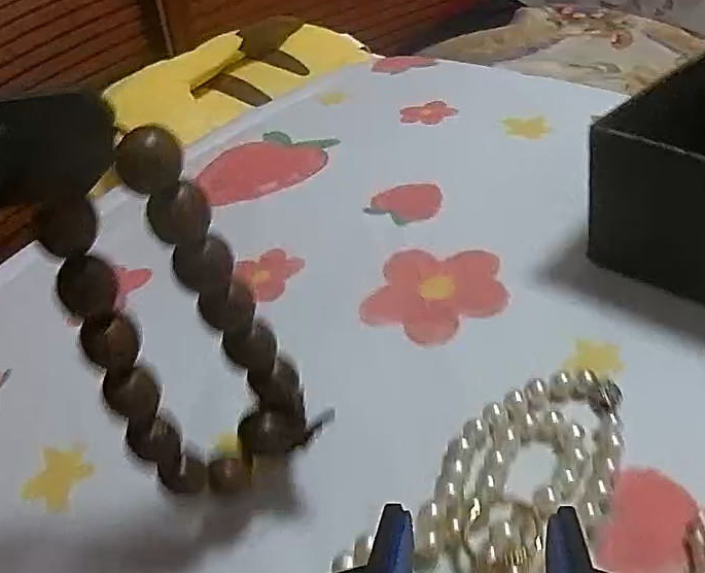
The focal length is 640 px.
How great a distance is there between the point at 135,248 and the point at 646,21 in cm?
135.6

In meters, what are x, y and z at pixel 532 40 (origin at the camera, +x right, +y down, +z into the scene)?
(0.337, -0.502, 1.172)

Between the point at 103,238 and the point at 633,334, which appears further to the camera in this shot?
the point at 103,238

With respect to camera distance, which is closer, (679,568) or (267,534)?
(679,568)

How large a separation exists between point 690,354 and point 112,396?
171 millimetres

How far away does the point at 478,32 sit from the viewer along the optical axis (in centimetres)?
118.8

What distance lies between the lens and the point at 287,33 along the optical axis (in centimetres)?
73.8

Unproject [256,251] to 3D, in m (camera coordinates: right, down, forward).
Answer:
(-0.043, -0.016, 0.283)

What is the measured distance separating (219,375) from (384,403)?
0.210 ft

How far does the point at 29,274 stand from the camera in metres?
0.322

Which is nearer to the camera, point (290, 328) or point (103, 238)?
point (290, 328)

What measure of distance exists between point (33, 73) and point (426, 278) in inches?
30.79

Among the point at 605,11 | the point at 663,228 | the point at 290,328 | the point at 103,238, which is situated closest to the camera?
the point at 663,228

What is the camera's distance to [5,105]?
9.2 cm

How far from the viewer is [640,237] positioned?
0.206 meters

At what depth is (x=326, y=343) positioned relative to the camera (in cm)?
22.5

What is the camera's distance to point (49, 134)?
98 millimetres

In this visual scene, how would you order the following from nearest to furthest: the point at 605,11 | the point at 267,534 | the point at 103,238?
the point at 267,534 < the point at 103,238 < the point at 605,11

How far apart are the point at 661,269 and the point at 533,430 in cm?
8.1

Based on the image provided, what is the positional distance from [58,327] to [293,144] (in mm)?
173

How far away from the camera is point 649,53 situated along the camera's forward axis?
1.165m

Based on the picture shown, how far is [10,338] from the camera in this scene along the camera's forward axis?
0.278 m

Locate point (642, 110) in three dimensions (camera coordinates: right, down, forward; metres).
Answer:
(0.109, -0.071, 0.221)
